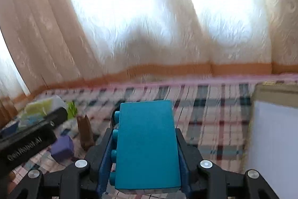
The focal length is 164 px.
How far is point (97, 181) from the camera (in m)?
0.070
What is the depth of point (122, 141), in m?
0.101
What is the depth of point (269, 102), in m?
0.193
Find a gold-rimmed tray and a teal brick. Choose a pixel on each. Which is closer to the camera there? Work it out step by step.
Gold-rimmed tray: at (281, 120), depth ≈ 16.7 cm
Teal brick: at (147, 144), depth ≈ 9.8 cm
Depths: 9.8 < 16.7
Answer: teal brick
